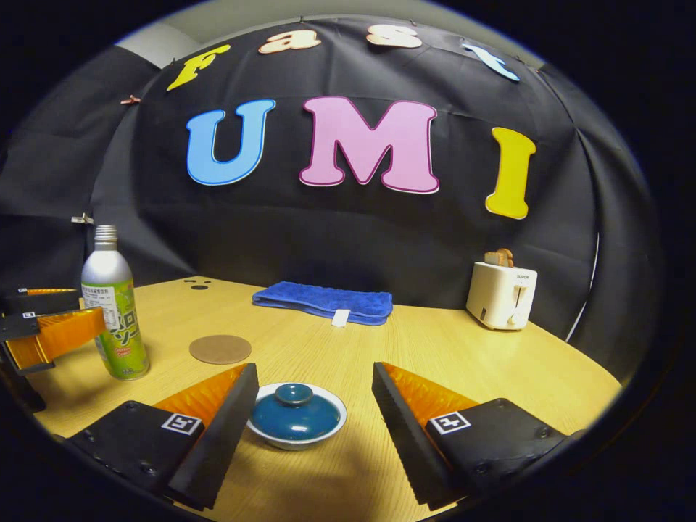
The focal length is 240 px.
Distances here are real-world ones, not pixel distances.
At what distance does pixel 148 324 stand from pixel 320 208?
539 millimetres

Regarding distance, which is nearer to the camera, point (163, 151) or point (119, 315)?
point (119, 315)

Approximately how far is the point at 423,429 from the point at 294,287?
66.1cm

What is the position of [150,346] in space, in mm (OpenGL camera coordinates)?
(-303, -153, -241)

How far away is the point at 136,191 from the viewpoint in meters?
0.591

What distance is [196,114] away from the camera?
0.519 m

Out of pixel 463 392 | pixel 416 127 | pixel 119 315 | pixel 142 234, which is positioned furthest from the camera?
pixel 142 234

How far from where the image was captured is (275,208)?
63.6 cm

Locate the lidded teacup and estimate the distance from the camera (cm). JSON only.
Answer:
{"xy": [296, 417], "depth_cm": 11.6}

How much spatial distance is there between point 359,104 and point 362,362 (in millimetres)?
706

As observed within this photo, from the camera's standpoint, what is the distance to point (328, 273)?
0.692 metres

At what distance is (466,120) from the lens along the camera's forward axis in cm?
49.7

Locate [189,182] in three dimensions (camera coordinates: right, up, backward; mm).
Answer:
(-520, 311, -606)

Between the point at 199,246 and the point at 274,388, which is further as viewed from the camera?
the point at 199,246

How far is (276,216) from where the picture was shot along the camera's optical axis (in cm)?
64.4

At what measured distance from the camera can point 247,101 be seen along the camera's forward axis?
1.698 ft

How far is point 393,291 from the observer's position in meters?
0.691

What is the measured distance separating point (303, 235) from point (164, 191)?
0.571 meters
